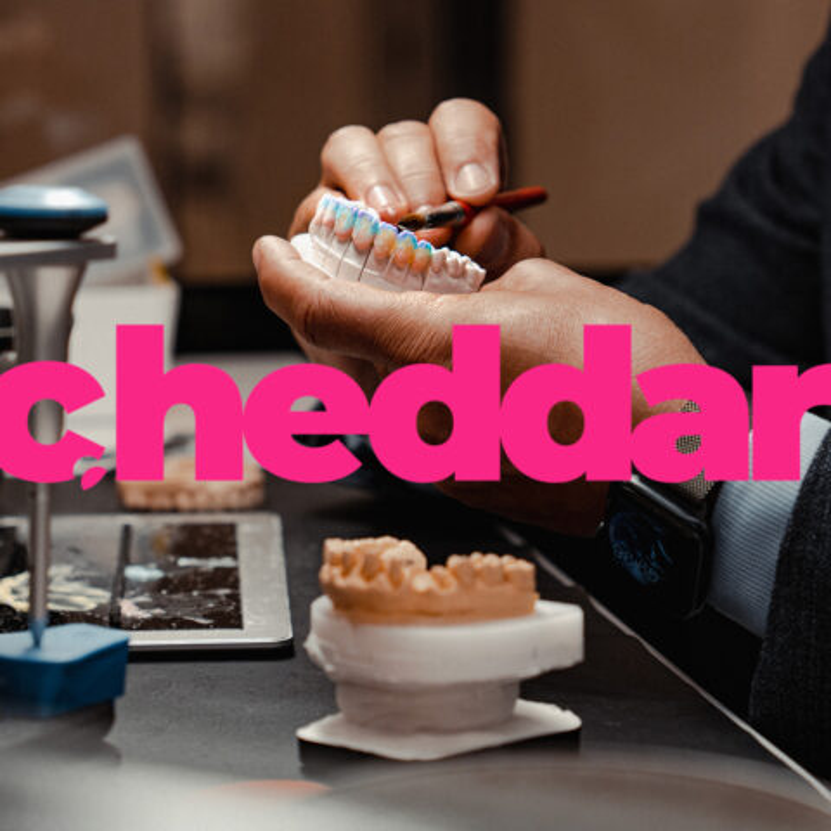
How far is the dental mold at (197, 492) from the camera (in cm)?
92.5
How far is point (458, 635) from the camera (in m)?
0.579
